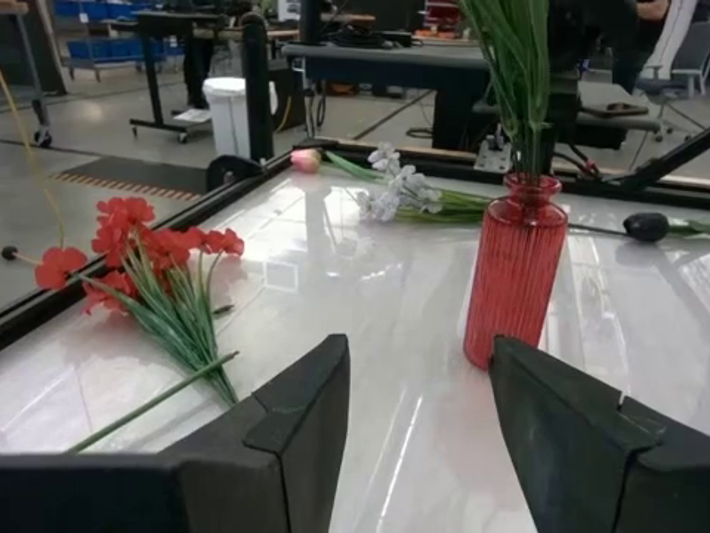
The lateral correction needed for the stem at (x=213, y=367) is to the left.
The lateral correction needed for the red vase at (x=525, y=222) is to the right.
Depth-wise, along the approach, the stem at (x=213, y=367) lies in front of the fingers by 7.1 inches.
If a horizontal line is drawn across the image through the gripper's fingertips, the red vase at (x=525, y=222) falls above it.
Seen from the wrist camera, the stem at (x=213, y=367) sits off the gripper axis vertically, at 4.5 inches down.
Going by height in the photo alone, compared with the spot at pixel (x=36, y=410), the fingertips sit higher.
